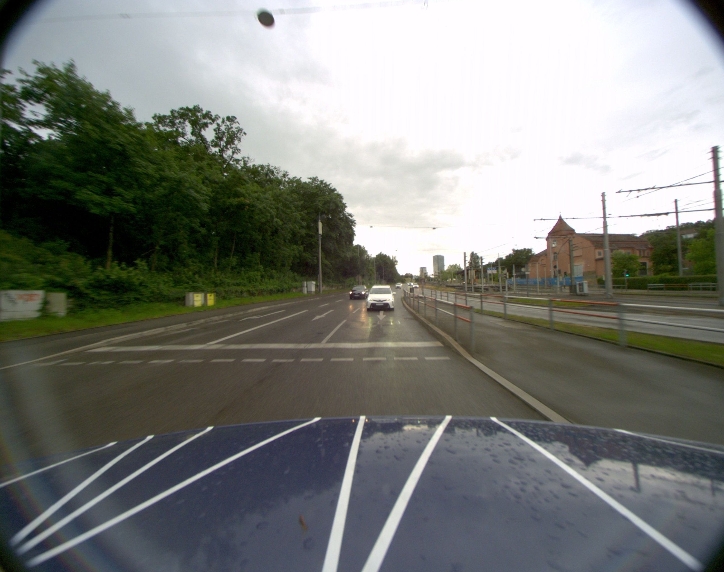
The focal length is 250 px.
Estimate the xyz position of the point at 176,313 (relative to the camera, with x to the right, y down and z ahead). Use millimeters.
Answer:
(-9981, 1326, 13571)

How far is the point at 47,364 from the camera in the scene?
20.5 feet

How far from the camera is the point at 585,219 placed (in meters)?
22.2

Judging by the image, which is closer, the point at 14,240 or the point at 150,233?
the point at 14,240

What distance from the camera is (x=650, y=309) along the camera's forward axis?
14.6m

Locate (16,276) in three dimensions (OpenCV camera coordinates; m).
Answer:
(-13.70, -0.49, 10.03)

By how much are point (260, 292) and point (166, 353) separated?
63.8ft

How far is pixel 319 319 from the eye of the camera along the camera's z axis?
13.2 metres

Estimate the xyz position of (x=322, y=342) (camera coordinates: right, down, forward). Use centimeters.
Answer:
(-125, 162, 766)

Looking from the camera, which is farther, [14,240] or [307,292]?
[307,292]

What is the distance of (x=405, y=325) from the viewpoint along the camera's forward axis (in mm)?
10949

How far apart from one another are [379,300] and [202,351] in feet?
37.3

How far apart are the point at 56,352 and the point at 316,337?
7.16 m

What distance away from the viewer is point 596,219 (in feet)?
72.6

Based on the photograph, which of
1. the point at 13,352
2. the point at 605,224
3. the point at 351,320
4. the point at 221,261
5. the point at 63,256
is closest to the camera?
the point at 13,352

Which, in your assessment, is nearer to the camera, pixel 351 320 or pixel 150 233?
pixel 351 320

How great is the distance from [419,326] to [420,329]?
1.83ft

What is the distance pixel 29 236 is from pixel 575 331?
26982mm

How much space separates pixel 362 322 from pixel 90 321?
12036mm

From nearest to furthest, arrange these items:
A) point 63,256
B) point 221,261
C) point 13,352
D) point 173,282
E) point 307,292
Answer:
point 13,352, point 63,256, point 173,282, point 221,261, point 307,292

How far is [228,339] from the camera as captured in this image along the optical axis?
8.56m

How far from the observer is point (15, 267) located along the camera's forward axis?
1117 centimetres

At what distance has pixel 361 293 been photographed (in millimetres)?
28429
